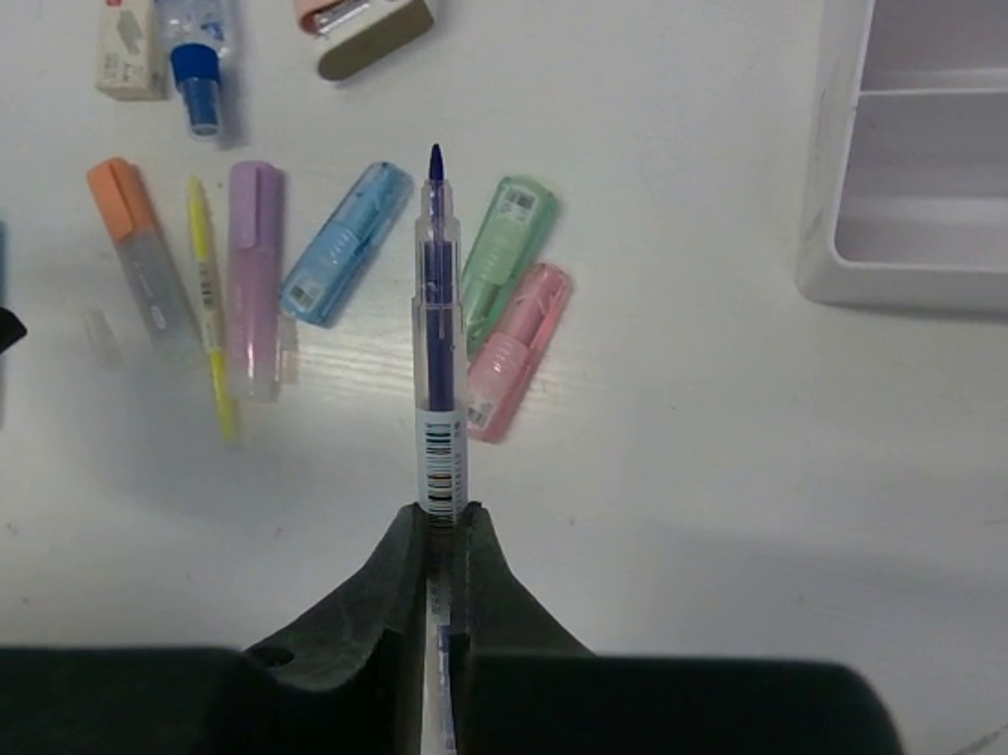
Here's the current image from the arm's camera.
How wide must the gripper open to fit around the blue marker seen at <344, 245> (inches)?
1.0 in
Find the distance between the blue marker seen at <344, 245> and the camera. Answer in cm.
33.6 cm
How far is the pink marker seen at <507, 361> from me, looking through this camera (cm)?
31.8 cm
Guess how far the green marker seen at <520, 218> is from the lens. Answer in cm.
31.7 cm
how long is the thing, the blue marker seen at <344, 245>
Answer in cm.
8.4 cm
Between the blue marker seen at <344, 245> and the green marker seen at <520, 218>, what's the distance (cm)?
8.4 cm
